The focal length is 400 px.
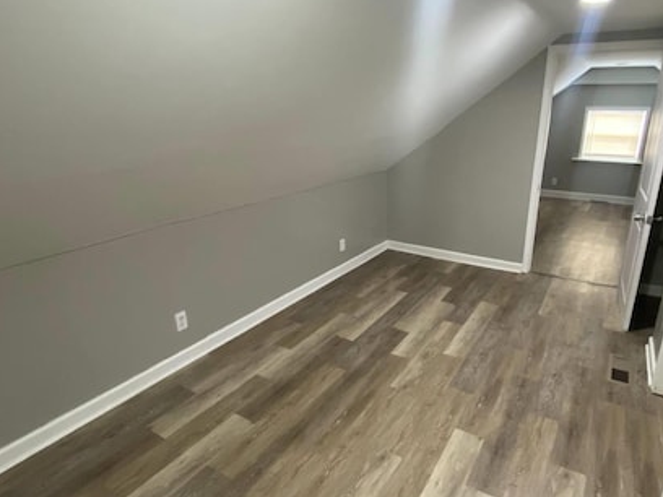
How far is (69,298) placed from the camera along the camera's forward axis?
2.08 metres

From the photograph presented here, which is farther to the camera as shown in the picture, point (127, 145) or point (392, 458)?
point (392, 458)

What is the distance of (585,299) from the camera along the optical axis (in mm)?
3131

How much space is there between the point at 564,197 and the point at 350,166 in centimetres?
517

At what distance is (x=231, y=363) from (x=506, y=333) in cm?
188

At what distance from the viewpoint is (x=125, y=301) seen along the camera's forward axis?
2.29m

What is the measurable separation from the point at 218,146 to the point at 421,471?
5.59ft

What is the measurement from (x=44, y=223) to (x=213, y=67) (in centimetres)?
94

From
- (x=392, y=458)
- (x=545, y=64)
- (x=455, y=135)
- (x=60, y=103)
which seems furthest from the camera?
(x=455, y=135)

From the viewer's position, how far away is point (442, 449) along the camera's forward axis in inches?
73.6

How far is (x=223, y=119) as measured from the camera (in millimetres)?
1644

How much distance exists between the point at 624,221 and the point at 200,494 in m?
5.98

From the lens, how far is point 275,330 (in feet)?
9.79

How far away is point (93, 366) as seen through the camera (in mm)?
2227

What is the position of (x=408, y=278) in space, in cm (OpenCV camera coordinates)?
(76, 29, 373)

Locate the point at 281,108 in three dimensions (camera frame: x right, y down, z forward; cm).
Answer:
(-19, -60, 178)

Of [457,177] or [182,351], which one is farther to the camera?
[457,177]

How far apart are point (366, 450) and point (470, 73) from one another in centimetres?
241

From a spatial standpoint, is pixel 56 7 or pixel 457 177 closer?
pixel 56 7

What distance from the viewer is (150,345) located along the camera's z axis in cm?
245

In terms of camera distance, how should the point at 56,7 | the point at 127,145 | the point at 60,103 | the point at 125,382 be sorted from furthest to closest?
the point at 125,382 > the point at 127,145 > the point at 60,103 > the point at 56,7

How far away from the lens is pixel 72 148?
4.50 feet

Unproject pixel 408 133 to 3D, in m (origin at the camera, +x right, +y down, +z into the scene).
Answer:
(0.67, -0.95, 3.29)
